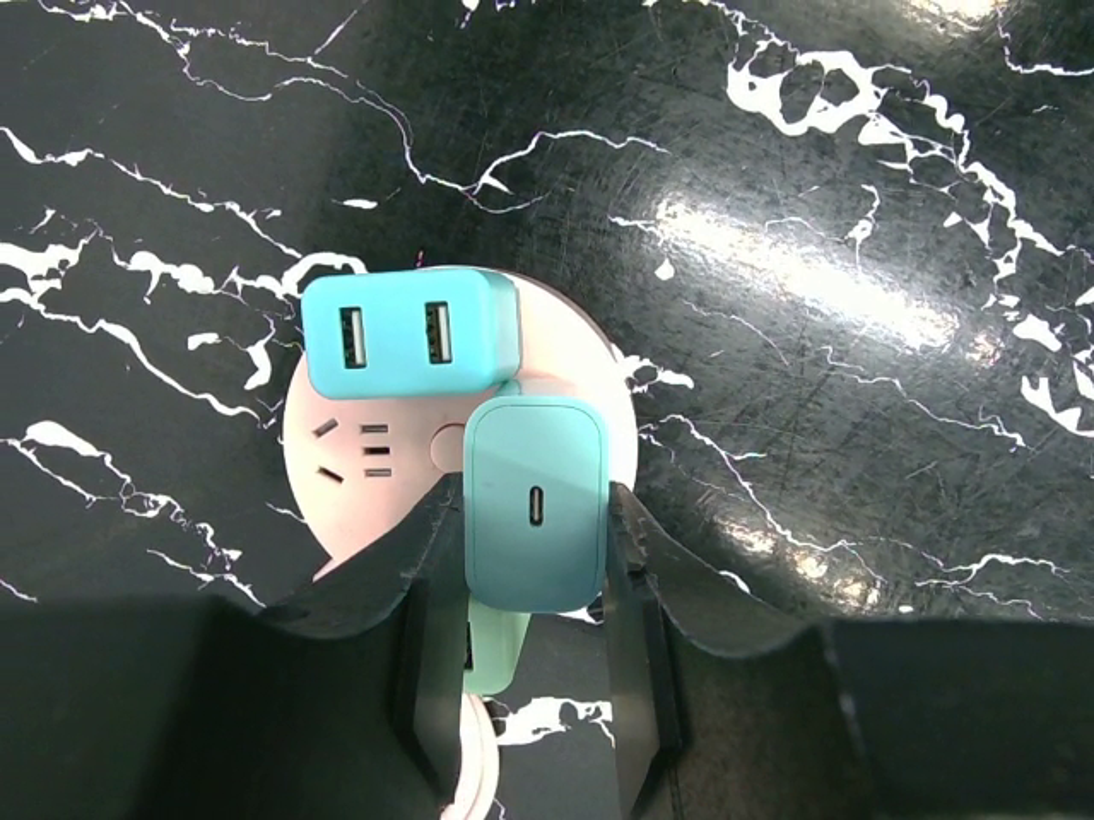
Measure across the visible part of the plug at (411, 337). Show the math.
Actual size ~ 2.4 cm
Edges: (407, 271), (415, 394)
Size in the image = sqrt((415 - 407)**2 + (394 - 271)**2) = 123 px
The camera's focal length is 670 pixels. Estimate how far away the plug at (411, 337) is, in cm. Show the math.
Depth = focal length * actual size / size in the image = 670 * 2.4 / 123 = 13.1 cm
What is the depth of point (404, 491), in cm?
18.7
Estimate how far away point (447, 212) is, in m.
0.203
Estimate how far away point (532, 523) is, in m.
0.126
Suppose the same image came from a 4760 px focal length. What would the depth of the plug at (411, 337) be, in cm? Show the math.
Depth = focal length * actual size / size in the image = 4760 * 2.4 / 123 = 92.9 cm
